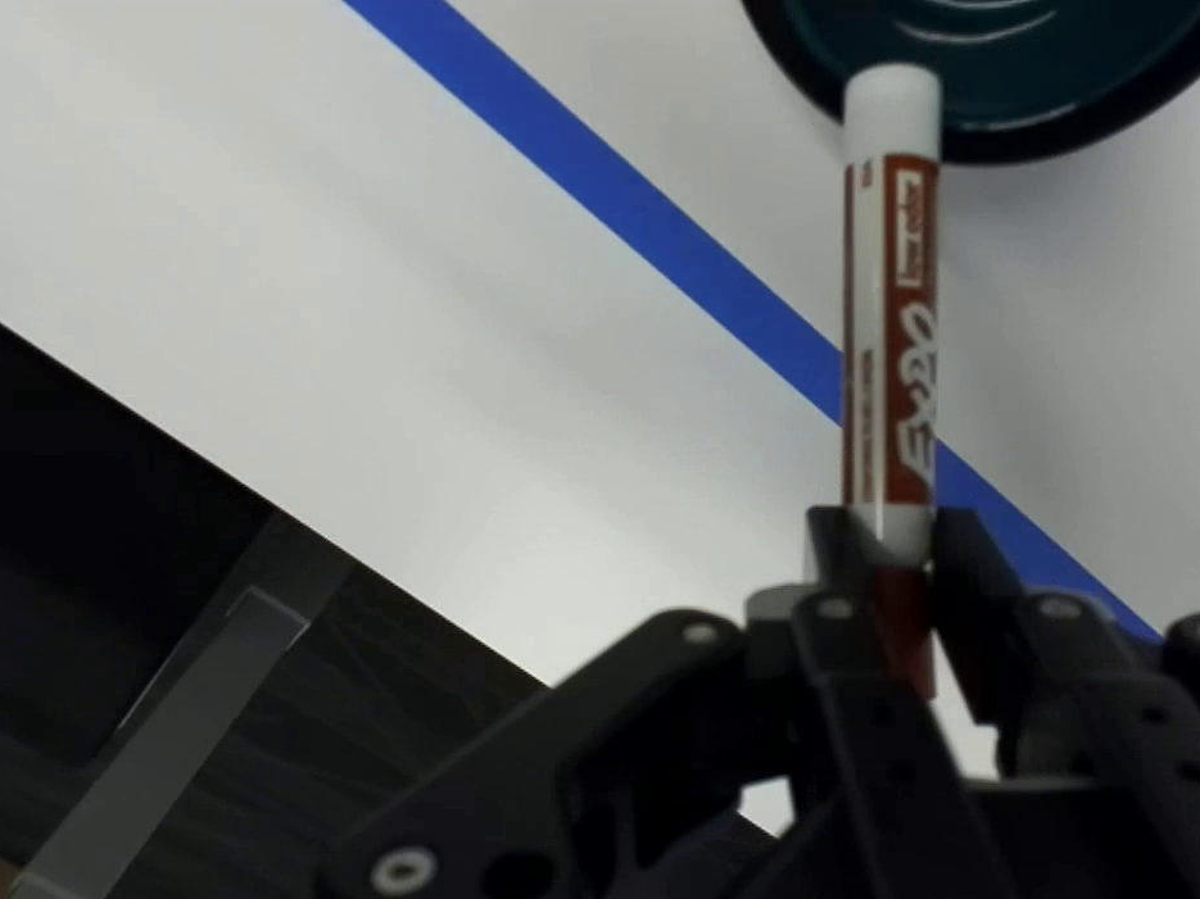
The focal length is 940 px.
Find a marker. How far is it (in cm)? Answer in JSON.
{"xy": [891, 107], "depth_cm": 16.0}
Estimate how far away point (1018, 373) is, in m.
0.323
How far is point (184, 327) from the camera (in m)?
0.389
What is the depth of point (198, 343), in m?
0.394
